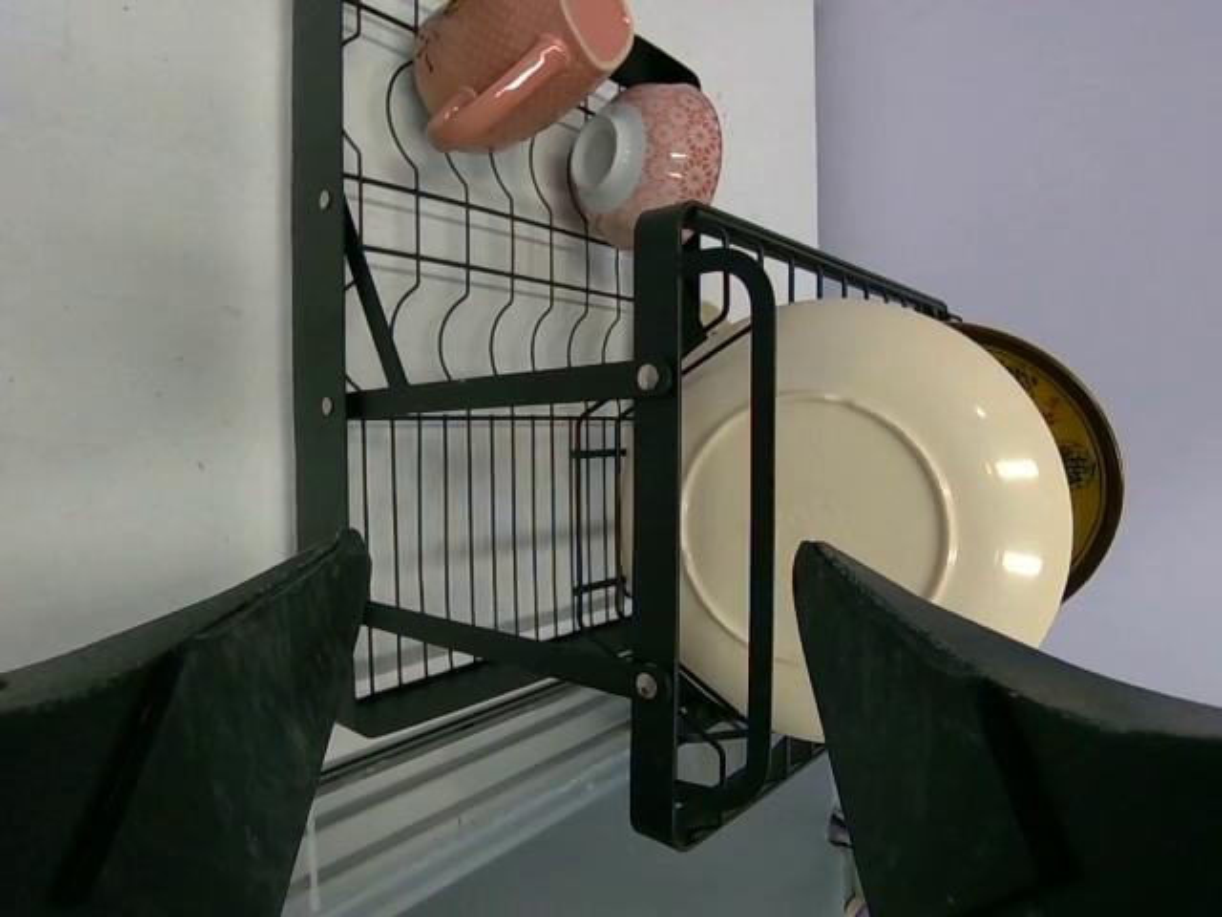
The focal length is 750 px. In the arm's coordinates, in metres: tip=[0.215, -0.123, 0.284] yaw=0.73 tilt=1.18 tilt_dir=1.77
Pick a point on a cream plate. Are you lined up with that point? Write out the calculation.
Cream plate: pixel (919, 459)
Spot straight below the gripper: (113, 514)
Offset right in the image ≈ 0.119 m
Offset up in the image ≈ 0.024 m
Image right, in the arm's axes = (cos(yaw), sin(yaw)) = (cos(0.73), sin(0.73)) = (0.745, 0.667)
Image up, in the arm's axes = (-sin(yaw), cos(yaw)) = (-0.667, 0.745)
Move = offset right × image right + offset up × image up = 0.119 × (0.745, 0.667) + 0.024 × (-0.667, 0.745) = (0.073, 0.097) m
Goal = tip + move = (0.215, -0.123) + (0.073, 0.097) = (0.288, -0.026) m
Distance to move = √(0.073² + 0.097²) = 0.121 m
Lined up (within 0.02 m)? 0.121 ≥ 0.02, so no
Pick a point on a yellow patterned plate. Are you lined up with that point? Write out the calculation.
Yellow patterned plate: pixel (1075, 419)
Spot straight below the gripper: (113, 514)
Offset right in the image ≈ 0.247 m
Offset up in the image ≈ 0.046 m
Image right, in the arm's axes = (cos(yaw), sin(yaw)) = (cos(0.73), sin(0.73)) = (0.745, 0.667)
Image up, in the arm's axes = (-sin(yaw), cos(yaw)) = (-0.667, 0.745)
Move = offset right × image right + offset up × image up = 0.247 × (0.745, 0.667) + 0.046 × (-0.667, 0.745) = (0.153, 0.199) m
Goal = tip + move = (0.215, -0.123) + (0.153, 0.199) = (0.368, 0.076) m
Distance to move = √(0.153² + 0.199²) = 0.251 m
Lined up (within 0.02 m)? 0.251 ≥ 0.02, so no
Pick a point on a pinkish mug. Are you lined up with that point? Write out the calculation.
Pinkish mug: pixel (503, 67)
Spot straight below the gripper: (113, 514)
Offset right in the image ≈ 0.133 m
Offset up in the image ≈ 0.226 m
Image right, in the arm's axes = (cos(yaw), sin(yaw)) = (cos(0.73), sin(0.73)) = (0.745, 0.667)
Image up, in the arm's axes = (-sin(yaw), cos(yaw)) = (-0.667, 0.745)
Move = offset right × image right + offset up × image up = 0.133 × (0.745, 0.667) + 0.226 × (-0.667, 0.745) = (-0.052, 0.257) m
Goal = tip + move = (0.215, -0.123) + (-0.052, 0.257) = (0.163, 0.134) m
Distance to move = √((-0.052)² + 0.257²) = 0.262 m
Lined up (within 0.02 m)? 0.262 ≥ 0.02, so no
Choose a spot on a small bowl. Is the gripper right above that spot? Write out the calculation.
Small bowl: pixel (646, 153)
Spot straight below the gripper: (113, 514)
Offset right in the image ≈ 0.248 m
Offset up in the image ≈ 0.223 m
Image right, in the arm's axes = (cos(yaw), sin(yaw)) = (cos(0.73), sin(0.73)) = (0.745, 0.667)
Image up, in the arm's axes = (-sin(yaw), cos(yaw)) = (-0.667, 0.745)
Move = offset right × image right + offset up × image up = 0.248 × (0.745, 0.667) + 0.223 × (-0.667, 0.745) = (0.036, 0.332) m
Goal = tip + move = (0.215, -0.123) + (0.036, 0.332) = (0.251, 0.209) m
Distance to move = √(0.036² + 0.332²) = 0.334 m
Lined up (within 0.02 m)? 0.334 ≥ 0.02, so no
